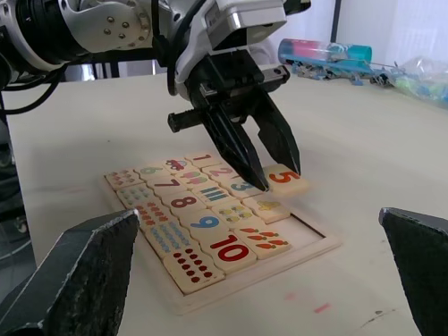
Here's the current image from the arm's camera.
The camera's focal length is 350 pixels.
Q: How far away does the tile located at x=193, y=271 sit from the point where this was shot?
A: about 219 mm
Q: How wide should I open the fingers to get around the tile located at x=193, y=271?
A: about 28 mm
Q: Depth of the puzzle board located at x=207, y=244 from the viewer?
A: about 242 mm
